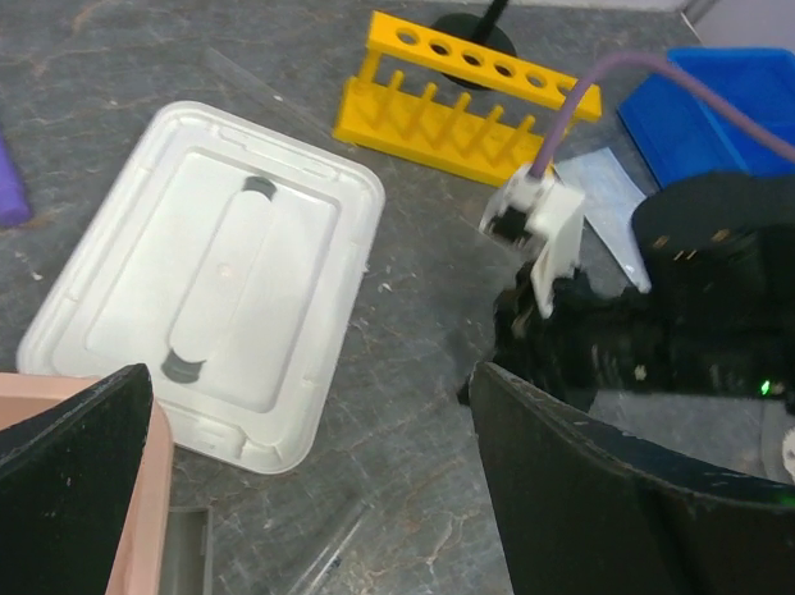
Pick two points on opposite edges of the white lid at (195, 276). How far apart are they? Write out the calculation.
True span ≈ 22.0 cm
Endpoints: (86, 234), (343, 333)
Span in the image = √((343 − 86)² + (333 − 234)²) = 275 px
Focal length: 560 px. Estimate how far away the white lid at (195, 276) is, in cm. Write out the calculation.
Distance = focal length × true span ÷ span in the image = 560 × 22.0 ÷ 275 = 44.8 cm
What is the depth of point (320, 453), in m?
0.42
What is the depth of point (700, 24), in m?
0.81
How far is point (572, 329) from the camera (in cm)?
32.5
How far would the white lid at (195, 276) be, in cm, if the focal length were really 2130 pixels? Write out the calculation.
Distance = focal length × true span ÷ span in the image = 2130 × 22.0 ÷ 275 = 170.4 cm
